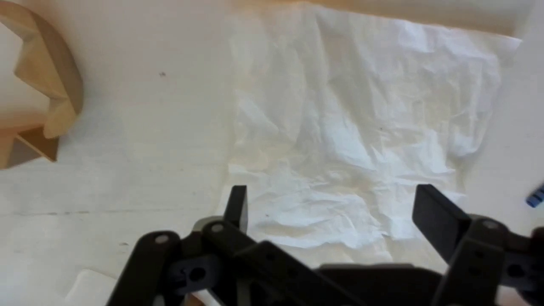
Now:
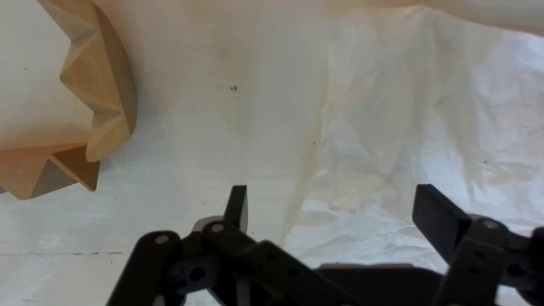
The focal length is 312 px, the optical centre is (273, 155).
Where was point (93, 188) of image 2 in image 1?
[54, 160]
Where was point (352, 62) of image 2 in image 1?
[252, 51]
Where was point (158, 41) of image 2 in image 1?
[94, 38]
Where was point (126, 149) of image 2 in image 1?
[79, 127]
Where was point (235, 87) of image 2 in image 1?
[163, 73]
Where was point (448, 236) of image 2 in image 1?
on the gripper
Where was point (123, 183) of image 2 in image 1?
[80, 155]
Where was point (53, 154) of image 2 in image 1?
[19, 134]
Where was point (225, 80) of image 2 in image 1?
[153, 68]
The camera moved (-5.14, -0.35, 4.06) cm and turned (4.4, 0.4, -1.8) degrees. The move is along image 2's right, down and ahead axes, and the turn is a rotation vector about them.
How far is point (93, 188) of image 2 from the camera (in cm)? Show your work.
Match in image 1: (54, 160)
Lens distortion: small
With the camera's turn undone = (54, 160) rotated by (-4.4, -0.4, 1.8) degrees = (50, 177)
Disparity in x = 50 - 93 = -43 px
Pixels from centre = 50 - 273 = -223 px
Depth = (focal length * move right - pixels from centre * move ahead) / disparity = (312 * (-5.14) - (-223) * 4.06) / (-43) = (-1603.68 - (-905.38)) / (-43) = -698.3 / (-43) = 16.2 cm
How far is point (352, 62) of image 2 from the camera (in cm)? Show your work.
Match in image 1: (252, 51)
Lens distortion: small
With the camera's turn undone = (252, 51) rotated by (-4.4, -0.4, 1.8) degrees = (253, 76)
Disparity in x = 253 - 352 = -99 px
Pixels from centre = 253 - 273 = -20 px
Depth = (focal length * move right - pixels from centre * move ahead) / disparity = (312 * (-5.14) - (-20) * 4.06) / (-99) = (-1603.68 - (-81.2)) / (-99) = -1522.48 / (-99) = 15.4 cm
